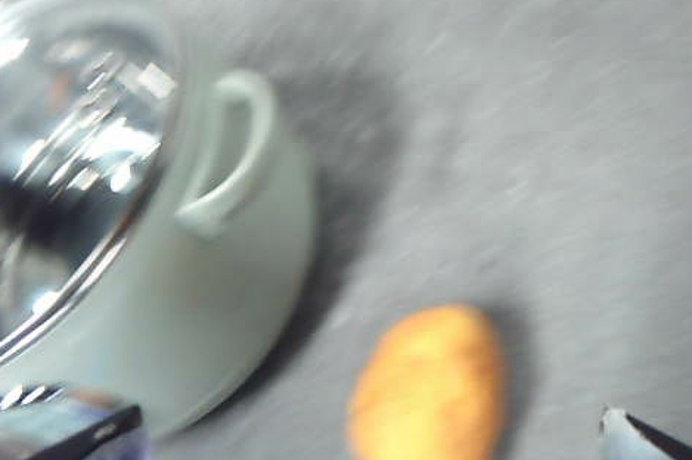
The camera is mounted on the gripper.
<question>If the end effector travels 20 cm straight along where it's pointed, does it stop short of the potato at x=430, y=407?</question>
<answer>no</answer>
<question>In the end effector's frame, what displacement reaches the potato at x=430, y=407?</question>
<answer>23 mm right, then 70 mm down, then 122 mm forward</answer>
